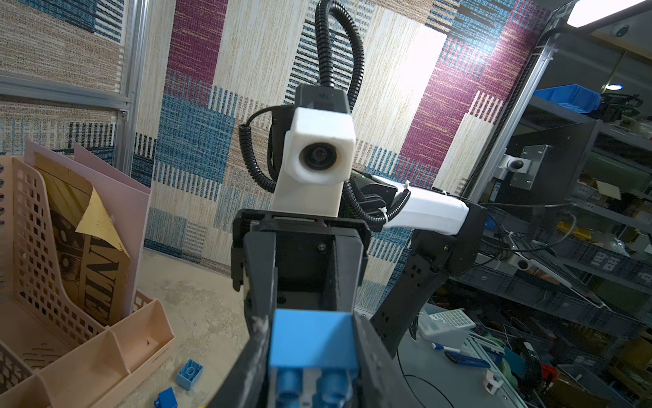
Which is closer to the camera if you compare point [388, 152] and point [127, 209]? Point [127, 209].
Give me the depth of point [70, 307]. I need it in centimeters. 38 cm.
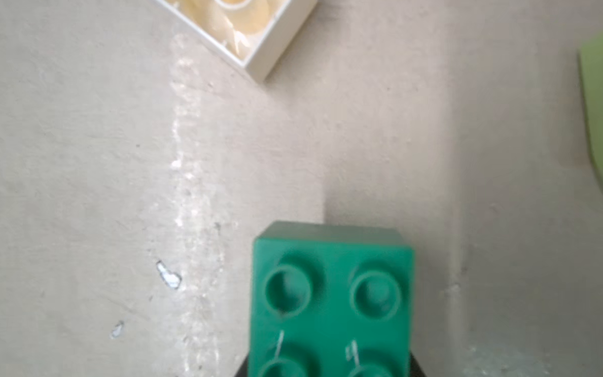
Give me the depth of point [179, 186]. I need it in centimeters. 12 cm.
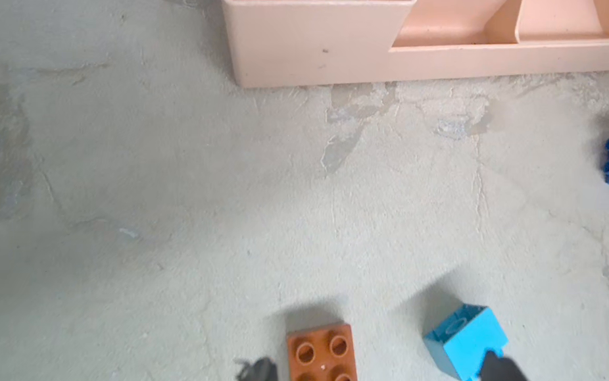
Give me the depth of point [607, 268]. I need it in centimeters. 26 cm.
